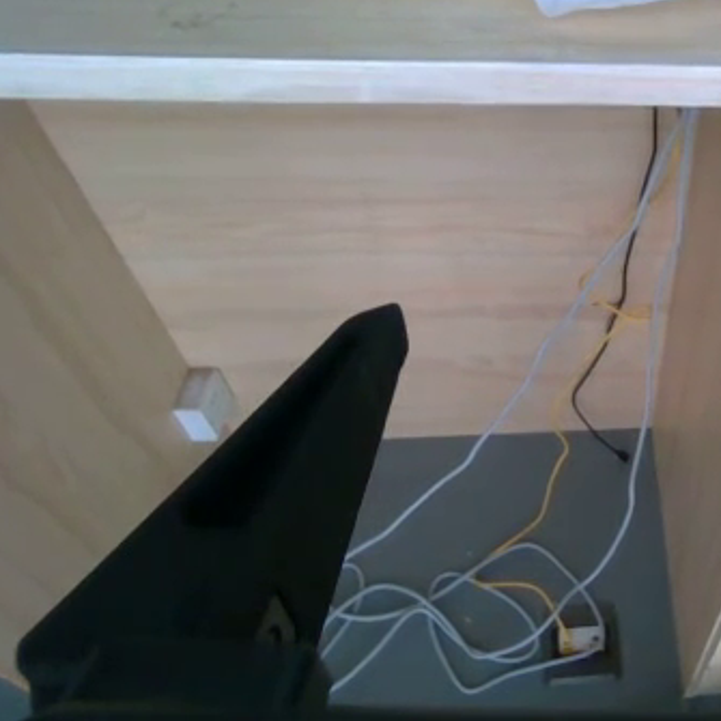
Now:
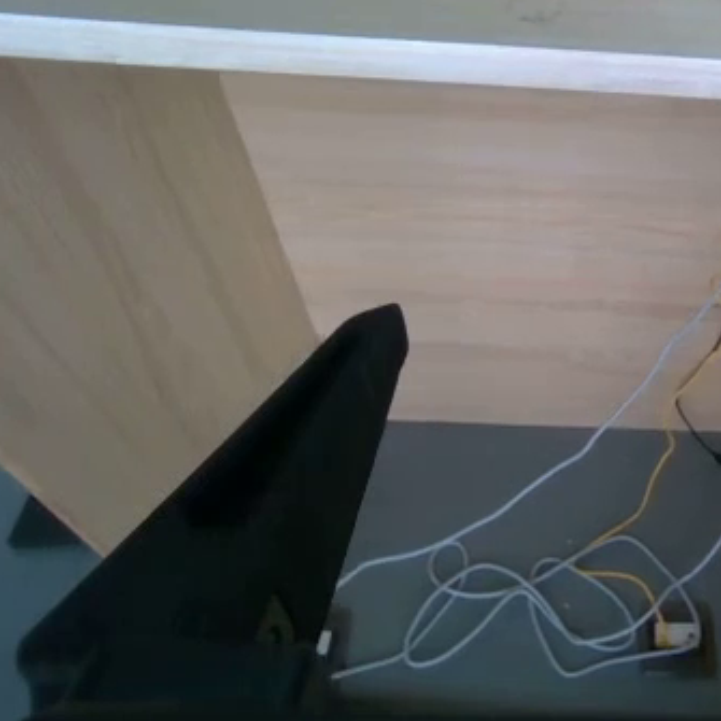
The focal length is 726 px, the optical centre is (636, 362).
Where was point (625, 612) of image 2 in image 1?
[528, 621]
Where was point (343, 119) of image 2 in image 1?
[171, 133]
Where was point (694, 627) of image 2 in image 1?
[598, 630]
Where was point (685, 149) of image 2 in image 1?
[539, 146]
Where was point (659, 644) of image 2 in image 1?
[563, 651]
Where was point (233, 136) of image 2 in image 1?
[50, 157]
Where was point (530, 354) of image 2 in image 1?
[415, 364]
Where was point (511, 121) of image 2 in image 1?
[353, 127]
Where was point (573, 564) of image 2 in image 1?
[473, 577]
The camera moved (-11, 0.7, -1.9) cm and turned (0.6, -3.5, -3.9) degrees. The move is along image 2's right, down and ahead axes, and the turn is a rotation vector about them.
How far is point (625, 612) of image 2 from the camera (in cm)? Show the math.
Same point in image 1: (528, 621)
Lens distortion: small
With the camera's turn undone = (528, 621) rotated by (-0.6, 3.5, 3.9) degrees = (555, 621)
Parallax in x = 555 - 625 = -70 px
Pixels from centre = 555 - 636 = -81 px
Depth = (focal length · move right - pixels from centre · move ahead) / parallax = (726 · (-11) - (-81) · (-1.9)) / (-70) = (-7986 - 153.9) / (-70) = -8139.9 / (-70) = 116.3 cm
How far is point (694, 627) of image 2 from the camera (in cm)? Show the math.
Same point in image 1: (598, 630)
Lens distortion: small
With the camera's turn undone = (598, 630) rotated by (-0.6, 3.5, 3.9) degrees = (624, 636)
Parallax in x = 624 - 694 = -70 px
Pixels from centre = 624 - 636 = -12 px
Depth = (focal length · move right - pixels from centre · move ahead) / parallax = (726 · (-11) - (-12) · (-1.9)) / (-70) = (-7986 - 22.8) / (-70) = -8008.8 / (-70) = 114.4 cm
